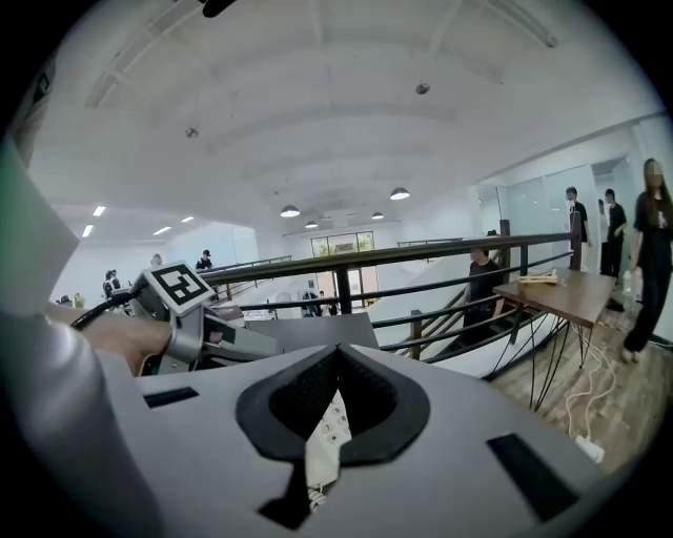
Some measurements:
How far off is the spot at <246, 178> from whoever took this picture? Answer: 3.81 m.
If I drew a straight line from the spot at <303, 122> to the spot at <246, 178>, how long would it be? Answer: 2.35 m.
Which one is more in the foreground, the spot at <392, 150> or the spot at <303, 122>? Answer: The spot at <303, 122>.
